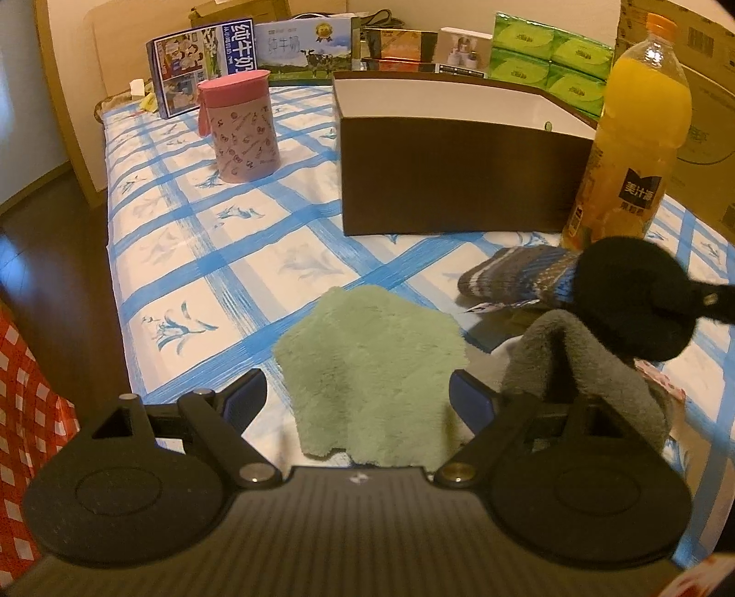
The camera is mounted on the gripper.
Okay, the surface at [144, 54] versus the green cloth at [372, 363]: which one's closer to the camera?
green cloth at [372, 363]
Quick one: depth of the brown box at [460, 174]? [cm] A rough figure will do.
28
Please report the distance between the lens and the grey cloth at [587, 363]. [cm] A rough figure will do.
13
How far does the surface at [366, 225] lie from the point of view of this shot? [cm] A rough figure will do.
32
